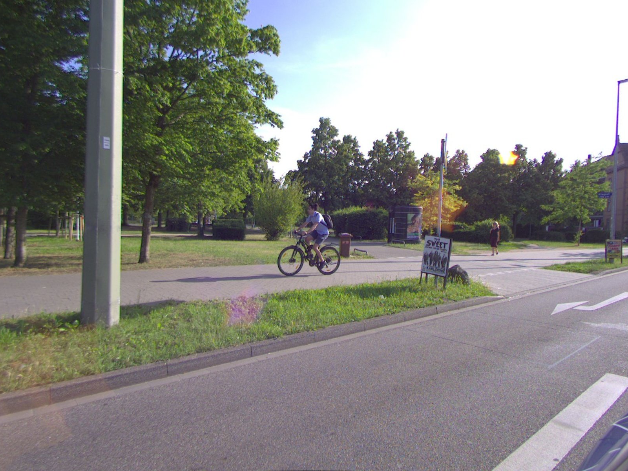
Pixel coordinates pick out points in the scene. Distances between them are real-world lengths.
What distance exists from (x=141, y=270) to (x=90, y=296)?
183 inches

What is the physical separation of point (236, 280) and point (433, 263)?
454 centimetres

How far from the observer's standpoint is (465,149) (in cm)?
5394

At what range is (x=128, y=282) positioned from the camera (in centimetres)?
775

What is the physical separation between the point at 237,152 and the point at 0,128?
18.1 ft

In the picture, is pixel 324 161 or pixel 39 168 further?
pixel 324 161

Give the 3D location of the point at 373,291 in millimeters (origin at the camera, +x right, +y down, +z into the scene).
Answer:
(1230, 1116, 8048)

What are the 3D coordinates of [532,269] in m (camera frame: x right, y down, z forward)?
(7.93, 1.18, 14.17)

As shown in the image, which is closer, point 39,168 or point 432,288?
point 432,288

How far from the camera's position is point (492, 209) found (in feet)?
177

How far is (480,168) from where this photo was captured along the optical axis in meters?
56.6

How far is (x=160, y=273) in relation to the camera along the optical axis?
907 cm

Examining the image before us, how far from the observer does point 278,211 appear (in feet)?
93.2

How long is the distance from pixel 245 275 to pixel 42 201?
5144mm

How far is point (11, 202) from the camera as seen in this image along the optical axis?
27.8 ft

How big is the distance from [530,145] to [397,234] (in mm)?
39559

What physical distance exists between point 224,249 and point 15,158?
28.4ft

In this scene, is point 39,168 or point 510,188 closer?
point 39,168

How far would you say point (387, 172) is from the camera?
5552 cm

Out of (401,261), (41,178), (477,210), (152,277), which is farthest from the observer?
(477,210)

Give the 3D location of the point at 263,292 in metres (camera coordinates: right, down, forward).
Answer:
(-0.96, 1.05, 7.50)

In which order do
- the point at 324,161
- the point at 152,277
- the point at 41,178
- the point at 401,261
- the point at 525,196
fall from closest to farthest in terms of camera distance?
the point at 152,277 → the point at 41,178 → the point at 401,261 → the point at 324,161 → the point at 525,196

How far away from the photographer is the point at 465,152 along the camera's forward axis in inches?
2124
